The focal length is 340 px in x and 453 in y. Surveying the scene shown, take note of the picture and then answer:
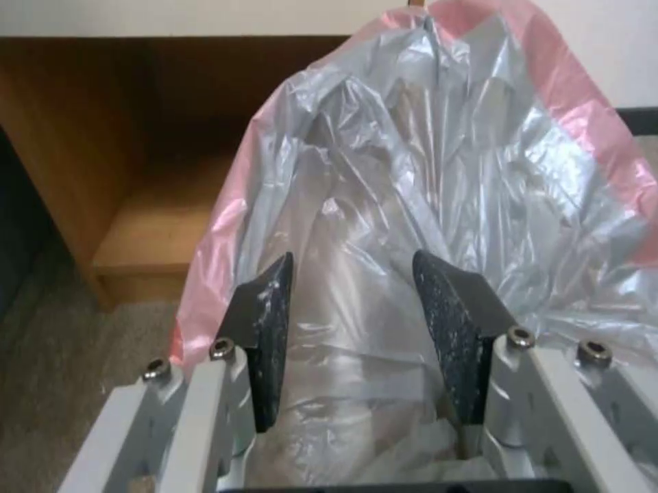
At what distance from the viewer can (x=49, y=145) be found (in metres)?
0.350

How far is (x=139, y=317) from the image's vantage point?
1.464ft

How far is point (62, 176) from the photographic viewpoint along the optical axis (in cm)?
36.7

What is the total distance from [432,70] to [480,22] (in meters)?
0.030

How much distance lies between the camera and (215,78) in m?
0.581

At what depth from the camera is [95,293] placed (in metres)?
0.431

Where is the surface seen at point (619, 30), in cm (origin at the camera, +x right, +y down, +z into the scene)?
(55.4, -31.6, 62.9)

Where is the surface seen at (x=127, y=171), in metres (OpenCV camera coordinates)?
(-0.301, -0.088, 0.491)

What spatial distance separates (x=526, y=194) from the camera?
143 millimetres

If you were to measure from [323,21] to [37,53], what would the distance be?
295mm

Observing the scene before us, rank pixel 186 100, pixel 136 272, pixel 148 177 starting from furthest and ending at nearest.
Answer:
pixel 186 100 > pixel 148 177 > pixel 136 272

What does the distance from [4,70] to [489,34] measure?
15.81 inches

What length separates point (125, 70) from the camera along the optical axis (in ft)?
1.597

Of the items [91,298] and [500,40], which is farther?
[91,298]

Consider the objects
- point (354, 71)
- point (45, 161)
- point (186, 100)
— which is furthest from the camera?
point (186, 100)

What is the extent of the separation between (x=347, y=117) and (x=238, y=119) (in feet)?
1.716

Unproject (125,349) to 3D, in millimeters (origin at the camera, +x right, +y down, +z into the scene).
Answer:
(-260, 95, 420)

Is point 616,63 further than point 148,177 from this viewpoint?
Yes

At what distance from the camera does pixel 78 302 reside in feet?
1.496

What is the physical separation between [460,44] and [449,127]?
2.8cm

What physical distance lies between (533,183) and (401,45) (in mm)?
73

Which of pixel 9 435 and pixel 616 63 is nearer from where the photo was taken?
pixel 9 435

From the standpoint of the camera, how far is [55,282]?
473 mm
